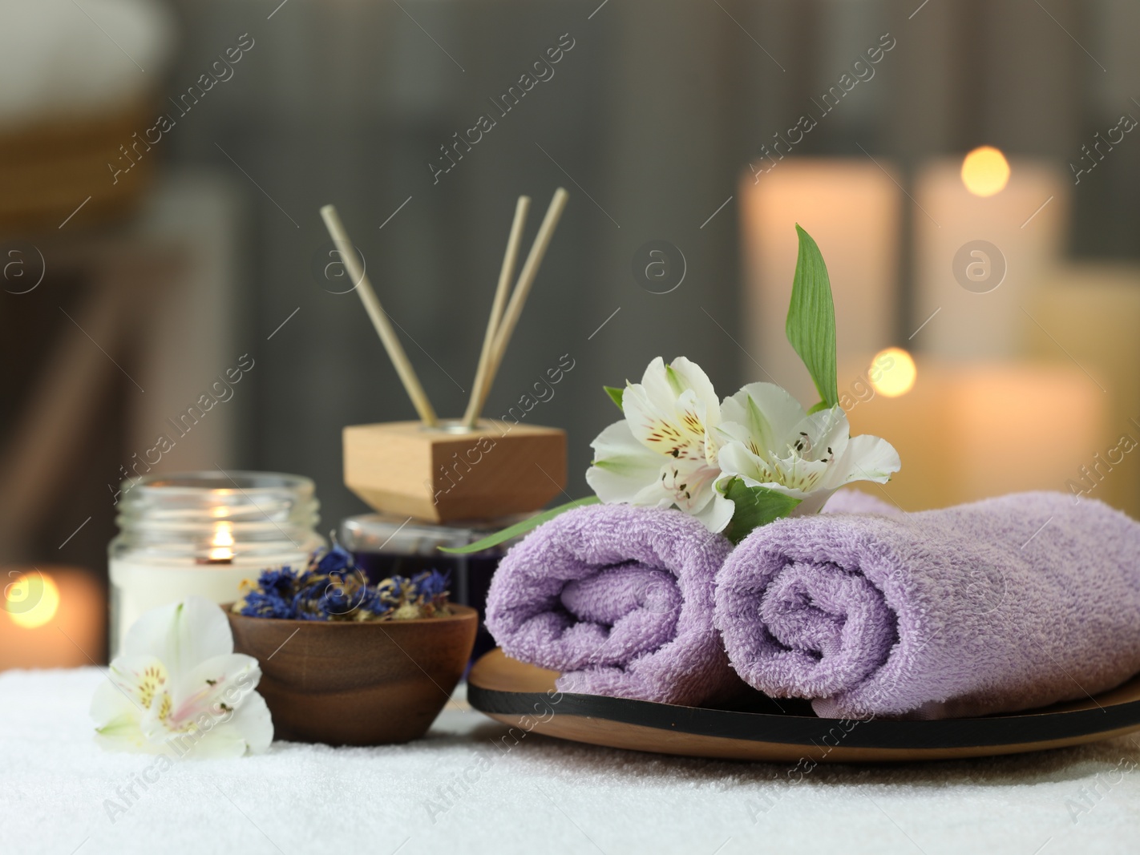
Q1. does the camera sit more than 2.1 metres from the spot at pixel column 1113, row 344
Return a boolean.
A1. False

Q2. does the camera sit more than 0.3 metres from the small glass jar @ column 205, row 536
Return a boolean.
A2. True

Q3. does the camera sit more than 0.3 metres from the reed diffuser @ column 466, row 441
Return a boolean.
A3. True

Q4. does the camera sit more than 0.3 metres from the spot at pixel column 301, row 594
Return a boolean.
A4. True

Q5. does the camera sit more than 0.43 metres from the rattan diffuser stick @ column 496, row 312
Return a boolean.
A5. True

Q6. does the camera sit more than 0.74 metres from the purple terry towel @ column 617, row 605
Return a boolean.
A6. False

